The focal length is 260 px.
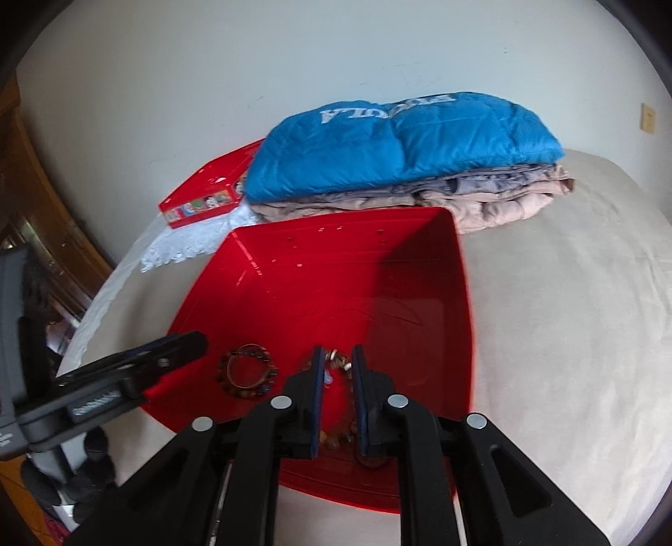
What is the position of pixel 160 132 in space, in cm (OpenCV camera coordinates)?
(-53.8, -47.2, 55.4)

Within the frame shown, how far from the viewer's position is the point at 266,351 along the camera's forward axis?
0.789 ft

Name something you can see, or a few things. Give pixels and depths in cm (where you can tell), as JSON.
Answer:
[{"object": "brown wooden bead bracelet", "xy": [338, 363]}, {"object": "big red tray", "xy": [319, 269], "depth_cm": 30.1}, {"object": "wooden cabinet", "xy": [38, 201]}]

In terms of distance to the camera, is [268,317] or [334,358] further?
[268,317]

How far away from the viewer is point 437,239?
23.0 cm

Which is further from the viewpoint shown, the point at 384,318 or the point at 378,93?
the point at 378,93

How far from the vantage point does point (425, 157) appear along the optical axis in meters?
0.265

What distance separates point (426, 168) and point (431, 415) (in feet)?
0.919

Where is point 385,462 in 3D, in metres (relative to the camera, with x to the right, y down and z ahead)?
(0.036, 0.125, 0.150)

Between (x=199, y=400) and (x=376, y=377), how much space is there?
21.7 centimetres

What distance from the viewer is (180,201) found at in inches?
17.85

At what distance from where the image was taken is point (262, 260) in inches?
12.68

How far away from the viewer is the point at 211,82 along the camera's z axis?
442 millimetres

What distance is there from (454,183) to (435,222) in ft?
0.329

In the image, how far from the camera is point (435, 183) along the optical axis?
0.289 m

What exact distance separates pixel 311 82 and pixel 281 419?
61.2 centimetres

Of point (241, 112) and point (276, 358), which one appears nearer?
point (276, 358)

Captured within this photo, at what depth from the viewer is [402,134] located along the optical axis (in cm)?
27.8
